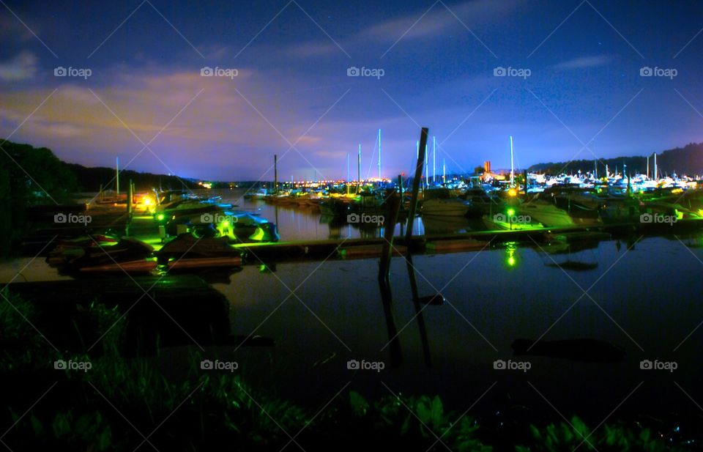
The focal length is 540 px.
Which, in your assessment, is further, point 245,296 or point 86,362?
point 245,296

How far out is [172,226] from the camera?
2244cm

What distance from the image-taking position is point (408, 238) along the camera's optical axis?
17.7 meters

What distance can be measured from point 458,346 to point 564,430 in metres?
5.69

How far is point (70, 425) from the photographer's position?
3.26 m

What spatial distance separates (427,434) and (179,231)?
1948cm

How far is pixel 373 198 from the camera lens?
129ft

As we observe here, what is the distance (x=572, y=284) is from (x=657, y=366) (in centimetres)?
628

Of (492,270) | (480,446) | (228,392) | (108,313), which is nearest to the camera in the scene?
(480,446)

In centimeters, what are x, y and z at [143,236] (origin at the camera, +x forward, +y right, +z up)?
(2259, -865, -43)

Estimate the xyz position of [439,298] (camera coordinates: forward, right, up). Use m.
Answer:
(12.02, 1.96, -1.61)

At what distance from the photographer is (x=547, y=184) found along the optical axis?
7369 cm

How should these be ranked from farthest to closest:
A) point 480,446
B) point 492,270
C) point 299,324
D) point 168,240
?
point 168,240
point 492,270
point 299,324
point 480,446

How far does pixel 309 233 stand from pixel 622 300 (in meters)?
19.8

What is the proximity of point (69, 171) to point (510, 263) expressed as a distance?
154 feet

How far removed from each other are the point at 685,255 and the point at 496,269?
725 cm

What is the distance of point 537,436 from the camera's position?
3084 millimetres

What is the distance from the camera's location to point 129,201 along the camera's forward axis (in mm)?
30750

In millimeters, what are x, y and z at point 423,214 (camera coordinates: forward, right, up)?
(35688, 4750, 772)

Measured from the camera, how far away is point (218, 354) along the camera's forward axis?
7844mm

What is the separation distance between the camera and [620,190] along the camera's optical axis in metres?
51.2

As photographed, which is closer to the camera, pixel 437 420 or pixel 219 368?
pixel 437 420

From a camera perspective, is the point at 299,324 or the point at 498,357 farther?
the point at 299,324
